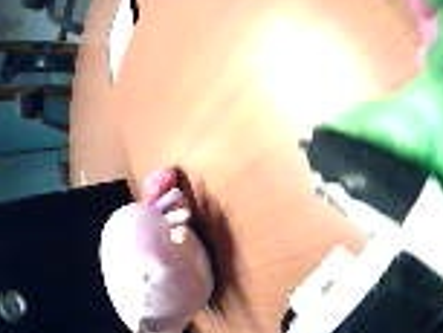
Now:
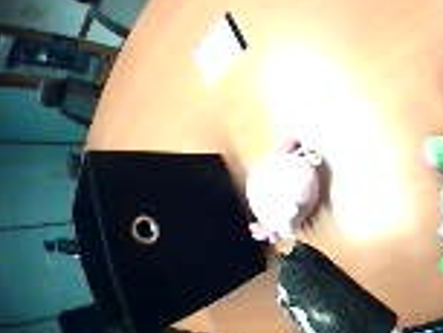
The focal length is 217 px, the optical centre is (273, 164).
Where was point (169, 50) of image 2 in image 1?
[97, 42]
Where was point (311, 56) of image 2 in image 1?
[197, 2]
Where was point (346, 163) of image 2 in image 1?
[256, 229]
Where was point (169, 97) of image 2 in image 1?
[95, 99]
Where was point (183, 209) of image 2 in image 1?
[55, 275]
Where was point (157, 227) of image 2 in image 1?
[25, 300]
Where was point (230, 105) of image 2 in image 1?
[125, 108]
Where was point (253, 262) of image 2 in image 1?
out of view
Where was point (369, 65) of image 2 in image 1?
out of view
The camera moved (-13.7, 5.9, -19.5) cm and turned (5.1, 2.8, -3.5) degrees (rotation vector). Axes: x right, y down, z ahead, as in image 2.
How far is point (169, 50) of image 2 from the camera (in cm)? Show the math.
Same point in image 1: (97, 42)
Lens distortion: too large to triangulate
Depth ≈ 64.9 cm
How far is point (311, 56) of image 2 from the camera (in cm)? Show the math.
Same point in image 1: (197, 2)
Lens distortion: too large to triangulate
Depth ≈ 36.8 cm
